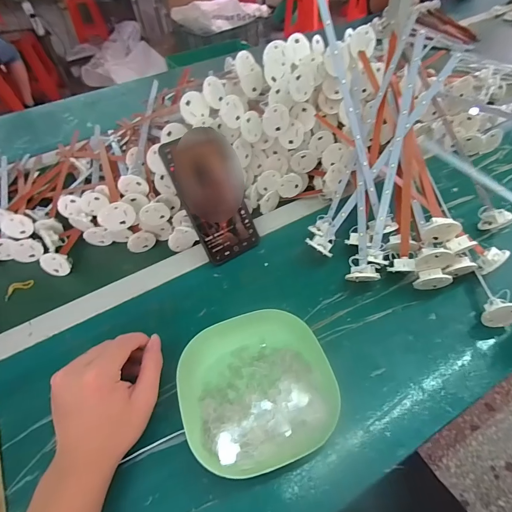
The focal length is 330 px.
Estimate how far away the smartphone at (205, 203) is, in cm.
42.8
